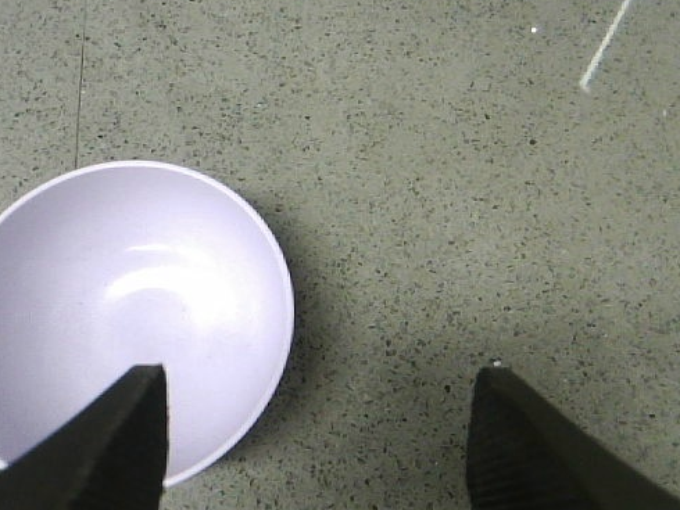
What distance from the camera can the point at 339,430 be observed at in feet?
1.009

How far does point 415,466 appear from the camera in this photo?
30.4 cm

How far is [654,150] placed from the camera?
1.191 ft

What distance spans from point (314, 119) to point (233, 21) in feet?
0.259

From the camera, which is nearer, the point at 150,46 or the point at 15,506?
the point at 15,506

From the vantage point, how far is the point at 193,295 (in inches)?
12.23

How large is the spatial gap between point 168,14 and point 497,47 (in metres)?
0.185

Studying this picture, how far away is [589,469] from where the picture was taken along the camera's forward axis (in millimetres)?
86

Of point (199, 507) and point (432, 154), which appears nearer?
point (199, 507)

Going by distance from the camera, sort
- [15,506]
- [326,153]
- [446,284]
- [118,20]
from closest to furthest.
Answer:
[15,506], [446,284], [326,153], [118,20]

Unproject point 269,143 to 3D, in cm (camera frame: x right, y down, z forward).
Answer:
(-3.7, -5.9, 35.7)

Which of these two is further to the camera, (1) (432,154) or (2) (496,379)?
(1) (432,154)

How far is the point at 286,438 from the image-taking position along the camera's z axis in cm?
30.5

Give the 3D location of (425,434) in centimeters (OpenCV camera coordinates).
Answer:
(3.8, 8.0, 30.8)

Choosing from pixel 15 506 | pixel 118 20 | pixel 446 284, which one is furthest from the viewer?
pixel 118 20

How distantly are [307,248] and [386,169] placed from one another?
6.0 cm

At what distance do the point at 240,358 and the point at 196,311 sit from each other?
0.114 feet

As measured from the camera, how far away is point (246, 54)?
0.378 metres

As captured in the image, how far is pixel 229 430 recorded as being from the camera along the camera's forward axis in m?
0.261

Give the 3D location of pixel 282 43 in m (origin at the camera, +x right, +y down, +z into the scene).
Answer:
(-0.032, -0.118, 0.381)

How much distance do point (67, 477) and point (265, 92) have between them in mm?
311

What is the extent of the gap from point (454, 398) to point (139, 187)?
0.168 m

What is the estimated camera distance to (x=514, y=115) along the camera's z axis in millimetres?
369
